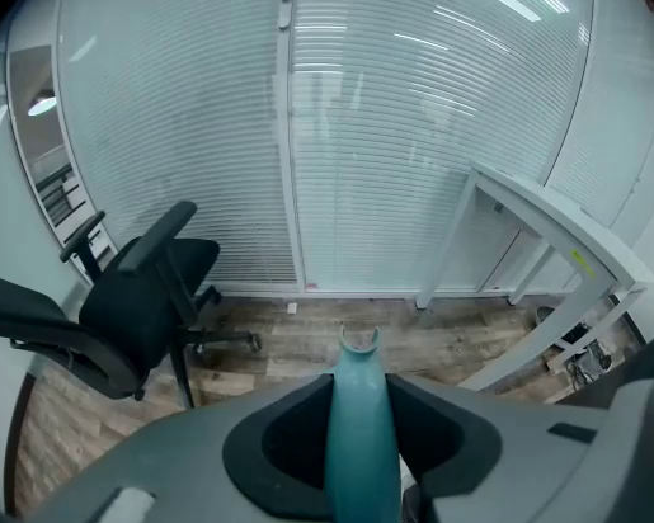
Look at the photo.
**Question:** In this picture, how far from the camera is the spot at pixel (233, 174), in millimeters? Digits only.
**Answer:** 658

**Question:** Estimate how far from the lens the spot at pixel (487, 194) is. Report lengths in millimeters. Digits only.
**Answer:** 576

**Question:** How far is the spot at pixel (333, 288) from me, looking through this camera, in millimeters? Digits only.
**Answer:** 1011

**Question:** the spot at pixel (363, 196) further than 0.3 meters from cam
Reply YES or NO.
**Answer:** YES

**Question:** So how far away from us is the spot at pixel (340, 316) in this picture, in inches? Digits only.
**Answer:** 37.2

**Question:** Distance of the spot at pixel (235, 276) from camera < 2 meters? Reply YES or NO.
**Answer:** YES

